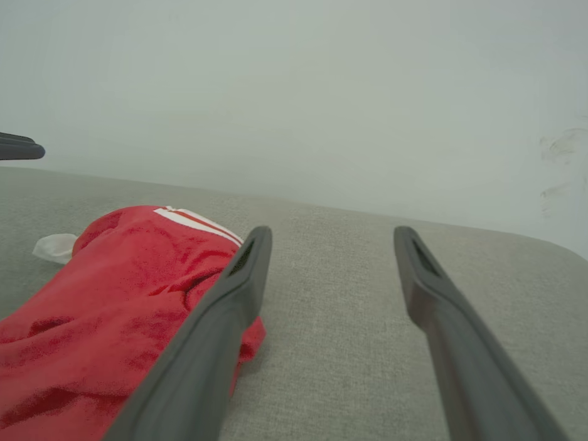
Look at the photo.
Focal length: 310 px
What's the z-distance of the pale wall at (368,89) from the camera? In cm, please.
Approx. 53.8 centimetres.
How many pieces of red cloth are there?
Just one
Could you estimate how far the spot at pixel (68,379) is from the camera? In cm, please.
Approx. 14.6 centimetres.
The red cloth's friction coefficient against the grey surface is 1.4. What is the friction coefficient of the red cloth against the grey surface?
The red cloth's friction coefficient against the grey surface is 1.4.
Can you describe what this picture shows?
Two grey gripper fingers reach over a grey fabric-like surface with a crumpled red cloth with white stripes on the left and a pale wall behind.
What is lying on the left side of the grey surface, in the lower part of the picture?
A crumpled red cloth
